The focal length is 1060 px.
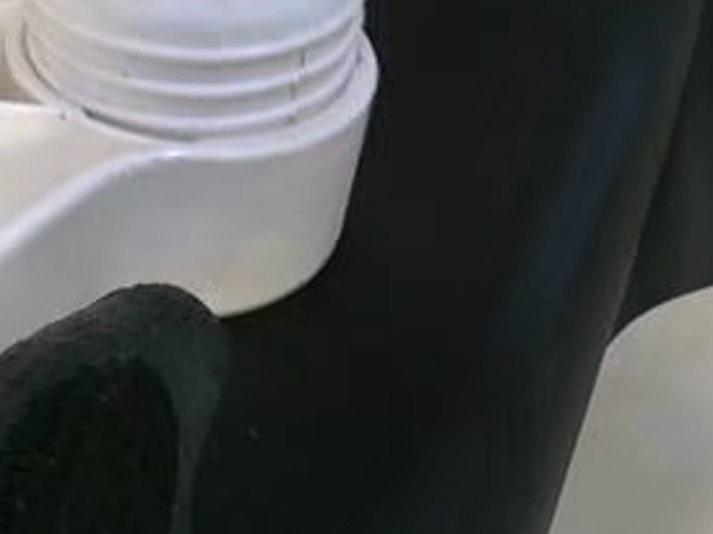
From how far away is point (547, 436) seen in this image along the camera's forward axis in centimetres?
22.5

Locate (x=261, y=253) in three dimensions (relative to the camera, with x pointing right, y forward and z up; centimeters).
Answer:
(-1.9, 21.9, 0.3)

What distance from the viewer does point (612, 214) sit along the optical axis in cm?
26.3

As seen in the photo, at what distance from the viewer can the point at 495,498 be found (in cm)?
20.8

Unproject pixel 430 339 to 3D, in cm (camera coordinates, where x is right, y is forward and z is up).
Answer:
(1.6, 23.1, -1.5)

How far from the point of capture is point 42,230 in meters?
0.184

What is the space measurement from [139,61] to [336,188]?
5.1 centimetres

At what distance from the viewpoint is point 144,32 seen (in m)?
0.188

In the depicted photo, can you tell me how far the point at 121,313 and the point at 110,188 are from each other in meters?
0.092

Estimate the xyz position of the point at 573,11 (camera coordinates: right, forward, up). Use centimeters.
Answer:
(6.7, 31.8, 7.9)

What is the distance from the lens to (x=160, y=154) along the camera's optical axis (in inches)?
7.59

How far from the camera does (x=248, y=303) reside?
22.4 centimetres

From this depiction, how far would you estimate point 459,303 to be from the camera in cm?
23.9

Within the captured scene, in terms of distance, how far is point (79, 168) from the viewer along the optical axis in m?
0.203
